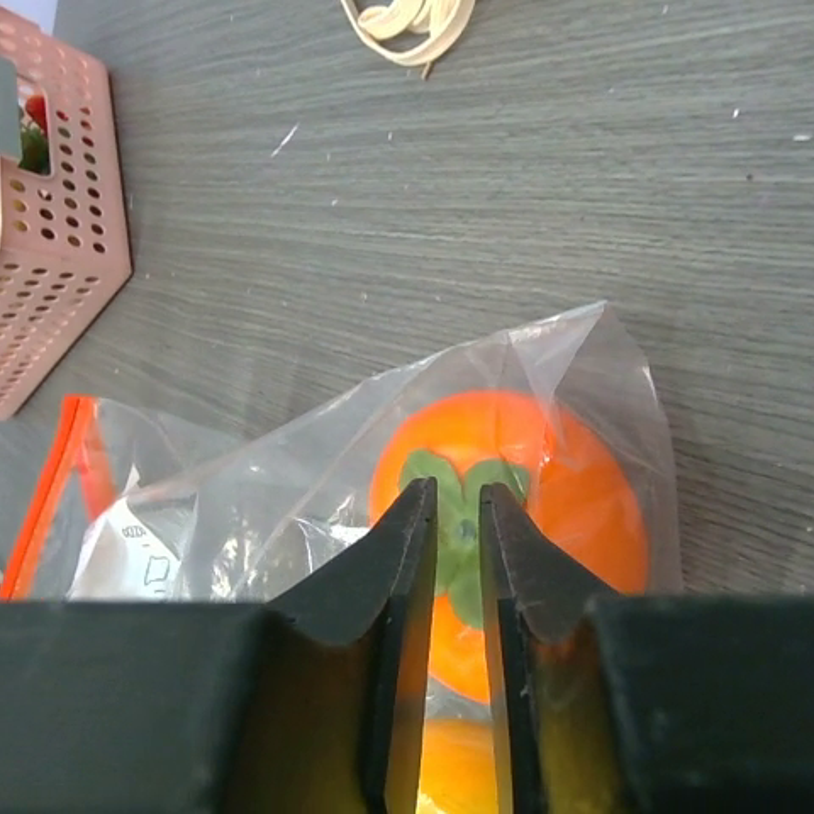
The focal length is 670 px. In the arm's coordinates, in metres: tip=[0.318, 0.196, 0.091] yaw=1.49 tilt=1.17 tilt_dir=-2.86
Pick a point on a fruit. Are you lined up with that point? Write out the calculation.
Fruit: at (611, 509)
Going straight down, the gripper lands at: (618, 502)
Error right in the picture ≈ 0.016 m
Error up in the picture ≈ -0.004 m
Picture right, in the arm's axes = (cos(yaw), sin(yaw)) = (cos(1.49), sin(1.49)) = (0.081, 0.997)
Picture up, in the arm's axes = (-sin(yaw), cos(yaw)) = (-0.997, 0.081)
Move = error right × picture right + error up × picture up = 0.016 × (0.081, 0.997) + (-0.004) × (-0.997, 0.081) = (0.005, 0.016) m
Goal = tip + move = (0.318, 0.196) + (0.005, 0.016) = (0.323, 0.212) m
Length of the move = √(0.005² + 0.016²) = 0.017 m
Lined up (within 0.02 m)? 0.017 < 0.02, so yes
